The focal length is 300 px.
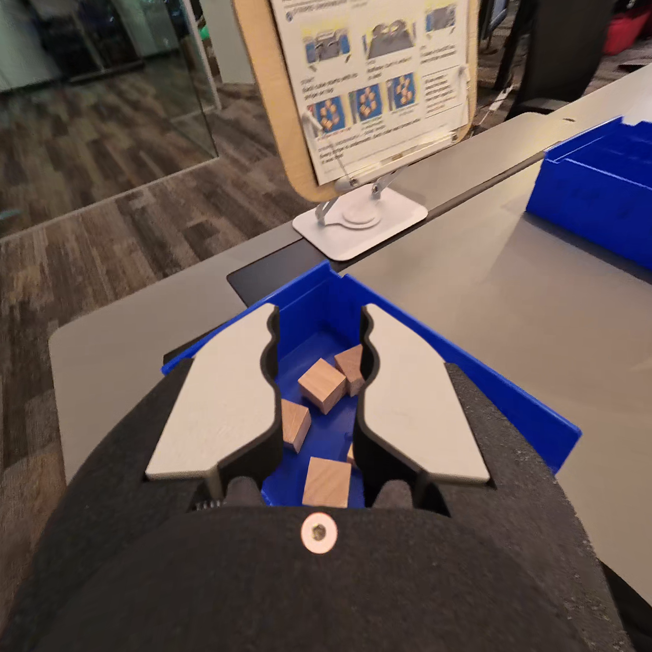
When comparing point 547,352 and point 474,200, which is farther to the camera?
point 474,200

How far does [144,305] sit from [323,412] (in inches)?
13.64

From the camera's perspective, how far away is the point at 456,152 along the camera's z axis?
0.714 m

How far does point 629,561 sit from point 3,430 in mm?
1767

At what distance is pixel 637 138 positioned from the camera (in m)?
0.522

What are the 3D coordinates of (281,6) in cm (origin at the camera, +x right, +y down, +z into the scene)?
(-4.5, -31.5, 29.1)

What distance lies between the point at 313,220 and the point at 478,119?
2.791 metres

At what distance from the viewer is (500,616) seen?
0.137 ft

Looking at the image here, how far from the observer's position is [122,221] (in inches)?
79.33

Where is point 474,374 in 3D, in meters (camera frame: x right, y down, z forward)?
(0.132, 0.043, 0.265)

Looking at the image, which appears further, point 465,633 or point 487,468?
point 487,468

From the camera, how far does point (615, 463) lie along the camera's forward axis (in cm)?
29.4

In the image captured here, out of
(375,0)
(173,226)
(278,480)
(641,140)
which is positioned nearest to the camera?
(278,480)

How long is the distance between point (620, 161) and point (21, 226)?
318.7cm

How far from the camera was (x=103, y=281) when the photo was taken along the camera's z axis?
1639mm

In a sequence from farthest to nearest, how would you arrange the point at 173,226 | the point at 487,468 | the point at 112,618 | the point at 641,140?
the point at 173,226 → the point at 641,140 → the point at 487,468 → the point at 112,618

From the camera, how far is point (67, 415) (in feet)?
1.190

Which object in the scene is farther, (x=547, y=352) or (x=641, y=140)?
(x=641, y=140)

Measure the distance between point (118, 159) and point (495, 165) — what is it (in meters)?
3.287

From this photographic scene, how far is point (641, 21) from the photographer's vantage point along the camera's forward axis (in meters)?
3.084

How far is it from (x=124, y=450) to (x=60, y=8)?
22.448ft

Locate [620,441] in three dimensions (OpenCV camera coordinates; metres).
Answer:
(0.299, 0.118, 0.305)

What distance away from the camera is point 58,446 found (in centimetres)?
108.3
